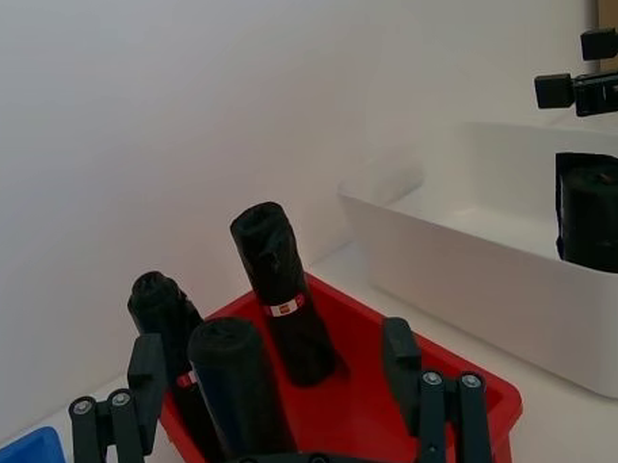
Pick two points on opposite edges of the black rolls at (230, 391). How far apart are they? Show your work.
Actual size ≈ 3.8 cm
Edge pixels: (205, 400), (273, 378)
Size in the image = √((273 - 205)² + (400 - 378)²) = 71 px
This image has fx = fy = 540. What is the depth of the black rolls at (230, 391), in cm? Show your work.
Distance = focal length · actual size / size in the image = 540 · 3.8 / 71 = 28.9 cm
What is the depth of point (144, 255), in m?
0.534
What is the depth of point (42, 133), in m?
0.467
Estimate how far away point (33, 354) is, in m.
0.498
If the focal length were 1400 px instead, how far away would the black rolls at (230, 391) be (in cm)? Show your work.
Distance = focal length · actual size / size in the image = 1400 · 3.8 / 71 = 74.9 cm
